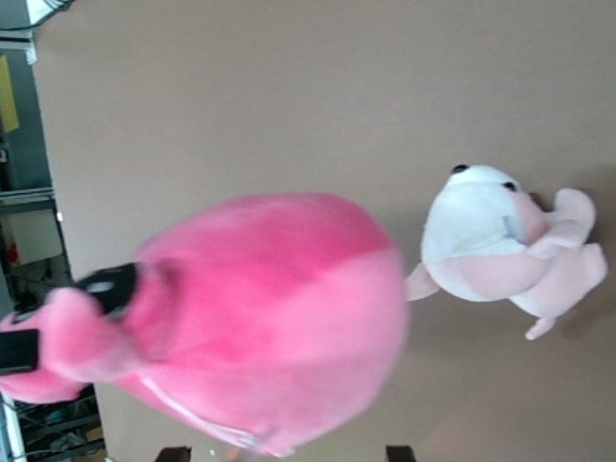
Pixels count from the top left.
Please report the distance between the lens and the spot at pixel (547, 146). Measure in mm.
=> Relative to the camera, the spot at pixel (547, 146) sits at a depth of 540 millimetres.
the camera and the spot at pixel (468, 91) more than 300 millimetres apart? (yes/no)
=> yes
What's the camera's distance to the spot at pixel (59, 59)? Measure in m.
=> The spot at pixel (59, 59) lies at roughly 1.329 metres from the camera.
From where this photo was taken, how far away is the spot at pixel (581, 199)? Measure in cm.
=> The distance from the camera to the spot at pixel (581, 199) is 50.9 centimetres.
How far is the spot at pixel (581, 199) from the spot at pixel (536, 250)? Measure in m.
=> As the crow flies, the spot at pixel (581, 199) to the spot at pixel (536, 250) is 0.127 metres.
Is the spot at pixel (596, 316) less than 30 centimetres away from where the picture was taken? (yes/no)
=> no
